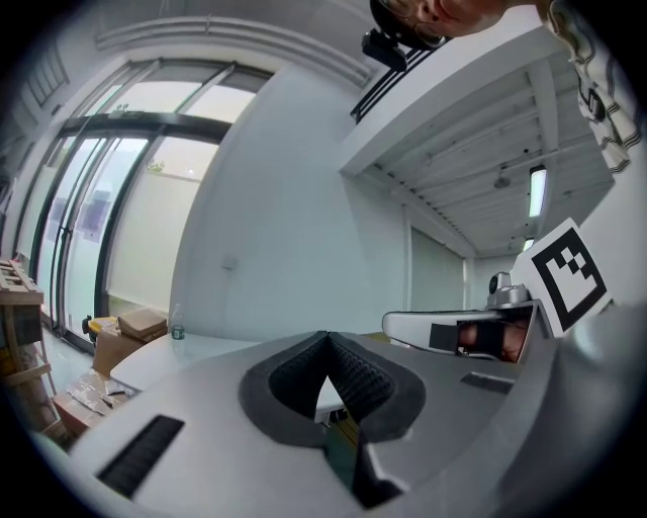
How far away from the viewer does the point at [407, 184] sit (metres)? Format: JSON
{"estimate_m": 1.89}

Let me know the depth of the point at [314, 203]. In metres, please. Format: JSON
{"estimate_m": 1.31}

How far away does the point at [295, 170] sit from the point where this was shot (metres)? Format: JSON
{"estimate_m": 1.25}

